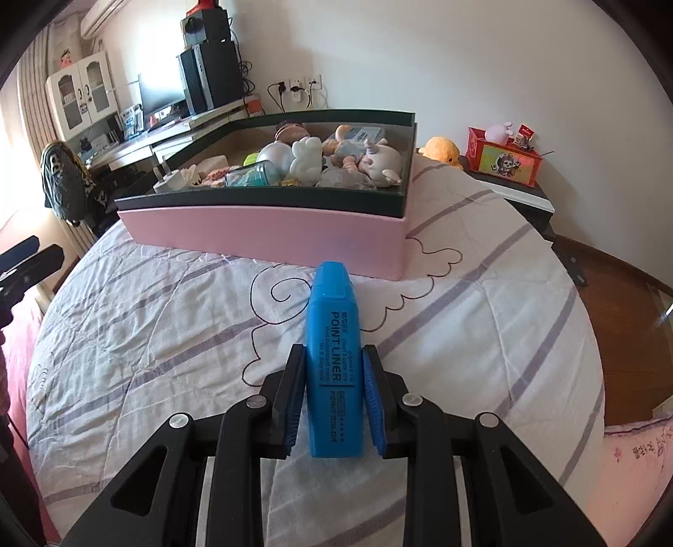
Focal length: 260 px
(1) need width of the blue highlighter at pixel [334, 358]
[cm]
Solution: 2.3 cm
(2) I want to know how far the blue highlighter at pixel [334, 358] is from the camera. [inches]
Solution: 4.1 in
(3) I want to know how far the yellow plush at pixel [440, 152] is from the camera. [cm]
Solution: 85.5 cm
